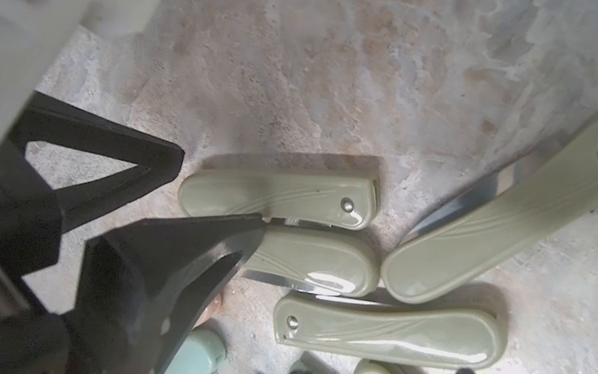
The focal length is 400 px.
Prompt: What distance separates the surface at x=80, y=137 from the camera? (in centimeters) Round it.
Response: The depth is 17 cm.

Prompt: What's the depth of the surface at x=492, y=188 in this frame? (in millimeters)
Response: About 135 mm.

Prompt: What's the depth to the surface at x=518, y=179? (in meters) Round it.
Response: About 0.13 m.

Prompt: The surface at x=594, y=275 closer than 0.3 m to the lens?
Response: Yes.

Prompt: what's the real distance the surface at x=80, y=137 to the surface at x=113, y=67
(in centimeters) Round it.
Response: That's roughly 8 cm.

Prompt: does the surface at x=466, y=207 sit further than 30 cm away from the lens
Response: No.

